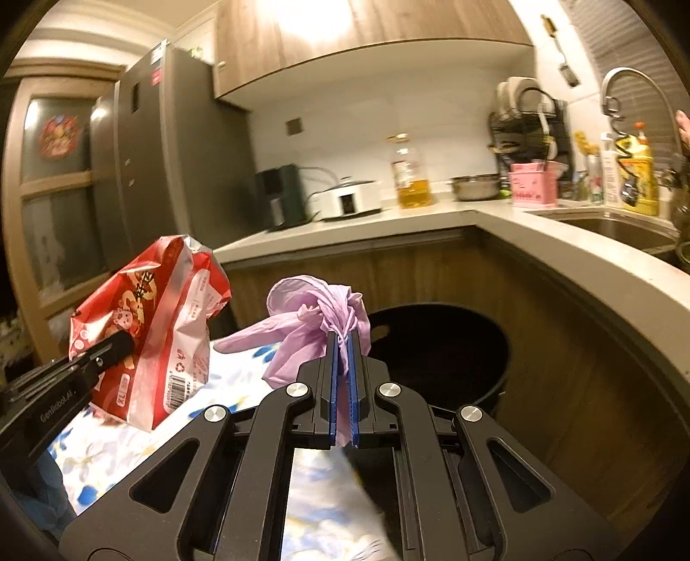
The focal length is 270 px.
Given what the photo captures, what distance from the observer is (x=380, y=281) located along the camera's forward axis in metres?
0.851

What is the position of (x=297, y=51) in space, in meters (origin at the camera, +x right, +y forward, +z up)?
(-0.187, 0.808, 0.949)

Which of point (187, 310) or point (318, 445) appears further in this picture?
point (187, 310)

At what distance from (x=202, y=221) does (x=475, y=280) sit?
1026 mm

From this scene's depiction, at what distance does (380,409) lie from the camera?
0.077 m

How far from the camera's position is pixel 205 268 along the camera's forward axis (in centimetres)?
18.4

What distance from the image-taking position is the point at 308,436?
0.226ft

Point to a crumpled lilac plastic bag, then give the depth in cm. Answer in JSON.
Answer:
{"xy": [315, 322], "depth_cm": 13.2}

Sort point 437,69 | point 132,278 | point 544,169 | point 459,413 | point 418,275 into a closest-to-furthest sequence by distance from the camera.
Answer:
point 459,413
point 132,278
point 544,169
point 418,275
point 437,69

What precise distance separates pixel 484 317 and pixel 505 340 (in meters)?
0.057

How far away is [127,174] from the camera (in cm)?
77.1

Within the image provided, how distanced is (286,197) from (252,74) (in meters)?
0.631

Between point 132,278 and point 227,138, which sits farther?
point 227,138

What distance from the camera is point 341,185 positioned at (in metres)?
1.046

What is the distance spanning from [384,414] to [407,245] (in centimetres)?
75.9

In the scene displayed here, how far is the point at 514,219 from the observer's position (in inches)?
17.25

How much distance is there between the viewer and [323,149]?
1.263 m

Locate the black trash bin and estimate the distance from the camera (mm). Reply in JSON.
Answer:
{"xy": [436, 345], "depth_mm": 375}

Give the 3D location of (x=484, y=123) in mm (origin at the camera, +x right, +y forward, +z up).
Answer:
(741, 1047, 779)
